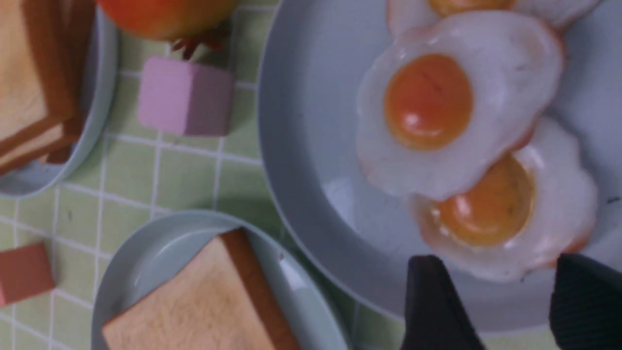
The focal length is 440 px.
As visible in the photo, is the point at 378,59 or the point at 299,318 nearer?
the point at 378,59

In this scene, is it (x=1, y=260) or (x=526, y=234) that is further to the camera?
(x=1, y=260)

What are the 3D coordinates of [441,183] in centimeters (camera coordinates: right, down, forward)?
(5.2, 0.0, 18.8)

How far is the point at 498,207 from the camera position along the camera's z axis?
182 millimetres

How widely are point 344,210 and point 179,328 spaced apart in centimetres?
11.9

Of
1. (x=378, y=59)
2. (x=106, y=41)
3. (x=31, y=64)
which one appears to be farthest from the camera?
(x=106, y=41)

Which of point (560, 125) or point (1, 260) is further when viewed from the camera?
point (1, 260)

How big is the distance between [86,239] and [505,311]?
0.27 meters

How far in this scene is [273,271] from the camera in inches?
9.46

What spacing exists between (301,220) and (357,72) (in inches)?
3.04

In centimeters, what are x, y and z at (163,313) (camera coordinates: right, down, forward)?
(-9.0, 7.5, 25.5)

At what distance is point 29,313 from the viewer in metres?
0.35

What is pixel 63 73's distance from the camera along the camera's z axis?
0.880ft

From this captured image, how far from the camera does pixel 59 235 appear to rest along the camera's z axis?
325 millimetres

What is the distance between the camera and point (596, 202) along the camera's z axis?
0.17 meters

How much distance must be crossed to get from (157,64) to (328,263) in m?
0.13

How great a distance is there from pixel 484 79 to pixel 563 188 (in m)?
0.05

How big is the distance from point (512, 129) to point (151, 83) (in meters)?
0.18

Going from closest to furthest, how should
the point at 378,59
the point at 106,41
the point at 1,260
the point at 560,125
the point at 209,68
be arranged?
the point at 560,125
the point at 378,59
the point at 209,68
the point at 106,41
the point at 1,260

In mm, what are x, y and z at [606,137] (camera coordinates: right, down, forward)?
(110, -18, 170)

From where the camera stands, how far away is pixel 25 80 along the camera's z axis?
0.822 feet

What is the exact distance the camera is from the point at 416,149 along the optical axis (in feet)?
0.62

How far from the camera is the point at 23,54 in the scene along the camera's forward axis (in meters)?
0.25
